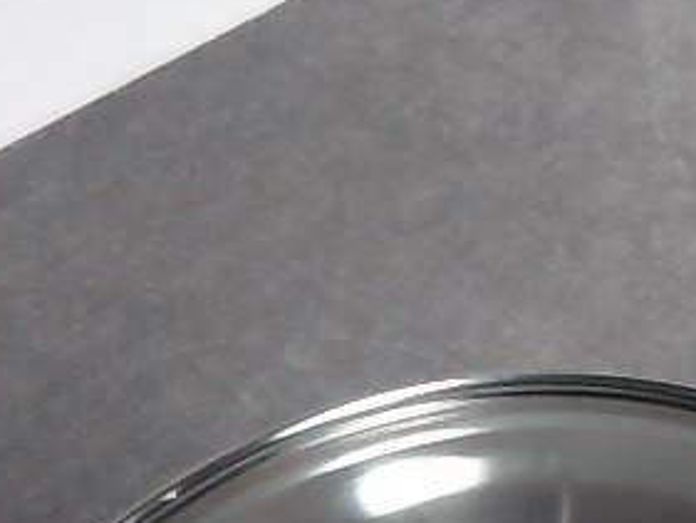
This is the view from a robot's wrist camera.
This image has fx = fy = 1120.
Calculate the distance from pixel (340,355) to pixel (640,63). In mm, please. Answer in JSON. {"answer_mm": 225}
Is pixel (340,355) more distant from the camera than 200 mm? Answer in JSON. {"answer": true}
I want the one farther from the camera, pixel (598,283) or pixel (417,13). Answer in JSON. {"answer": "pixel (417,13)"}
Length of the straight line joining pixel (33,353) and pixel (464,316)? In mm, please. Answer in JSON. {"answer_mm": 153}
